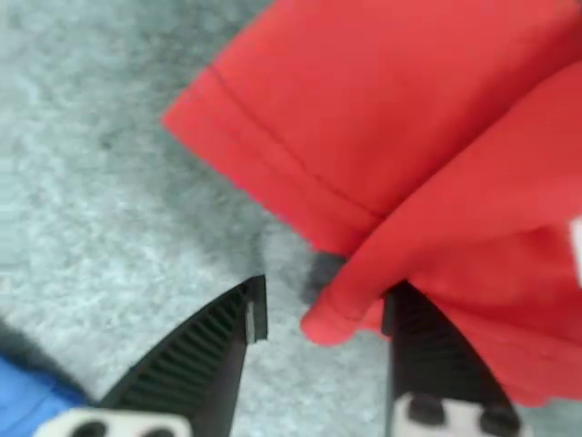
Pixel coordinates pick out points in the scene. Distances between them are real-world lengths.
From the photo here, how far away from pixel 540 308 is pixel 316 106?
9.2 centimetres

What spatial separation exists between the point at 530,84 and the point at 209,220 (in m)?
0.09

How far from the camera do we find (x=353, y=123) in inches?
4.23

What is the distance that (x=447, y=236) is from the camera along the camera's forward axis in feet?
0.34

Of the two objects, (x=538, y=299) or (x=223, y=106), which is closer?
(x=223, y=106)

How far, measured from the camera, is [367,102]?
4.17 inches

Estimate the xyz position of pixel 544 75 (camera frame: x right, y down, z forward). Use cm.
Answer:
(6.4, -3.6, 10.4)

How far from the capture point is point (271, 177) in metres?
0.11

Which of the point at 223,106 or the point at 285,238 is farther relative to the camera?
the point at 285,238

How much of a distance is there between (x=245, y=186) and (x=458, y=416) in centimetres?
7.2

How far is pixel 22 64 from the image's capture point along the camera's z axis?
105 millimetres

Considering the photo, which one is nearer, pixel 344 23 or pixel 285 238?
pixel 344 23

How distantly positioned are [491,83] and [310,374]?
106mm

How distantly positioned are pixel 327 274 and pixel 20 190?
9.3 cm

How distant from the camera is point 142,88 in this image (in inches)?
4.22

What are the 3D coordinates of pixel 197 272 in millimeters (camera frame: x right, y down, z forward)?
(-29, 16, 128)

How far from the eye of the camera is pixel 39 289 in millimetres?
130

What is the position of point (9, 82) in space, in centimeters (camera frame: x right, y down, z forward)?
(-7.3, -3.6, 10.6)

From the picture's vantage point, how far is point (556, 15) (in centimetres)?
9.8

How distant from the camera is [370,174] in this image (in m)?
0.11

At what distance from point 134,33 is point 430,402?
4.17 inches
